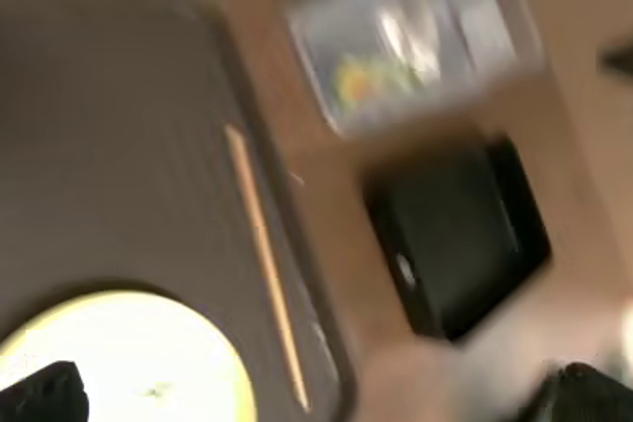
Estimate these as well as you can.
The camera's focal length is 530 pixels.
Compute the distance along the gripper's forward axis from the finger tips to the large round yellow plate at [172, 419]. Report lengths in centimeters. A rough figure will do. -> around 19 cm
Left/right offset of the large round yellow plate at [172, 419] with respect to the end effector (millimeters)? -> 98 mm to the left
